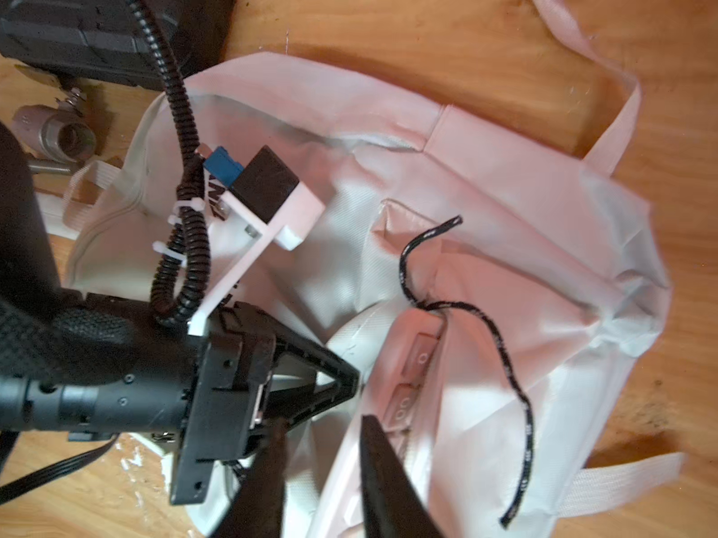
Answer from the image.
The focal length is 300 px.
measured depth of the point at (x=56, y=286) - 96 mm.
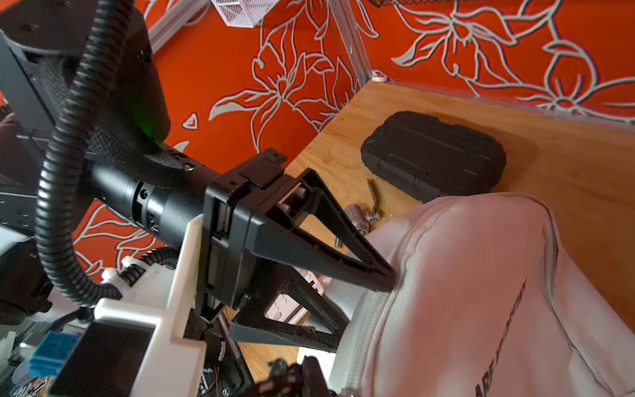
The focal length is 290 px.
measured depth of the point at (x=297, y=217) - 164 mm.
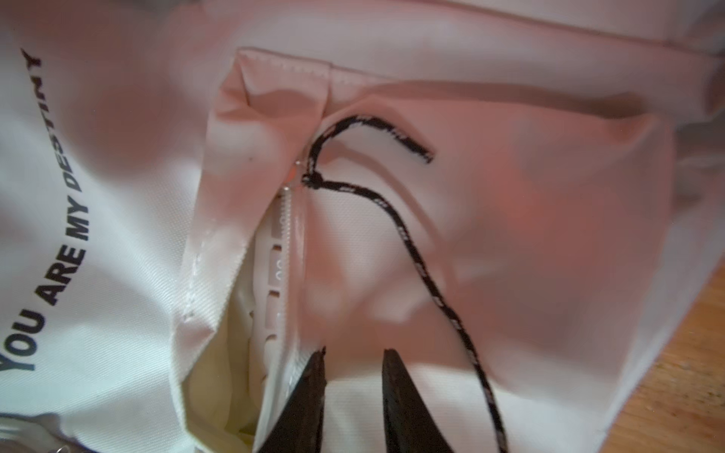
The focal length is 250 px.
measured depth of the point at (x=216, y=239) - 93 mm.
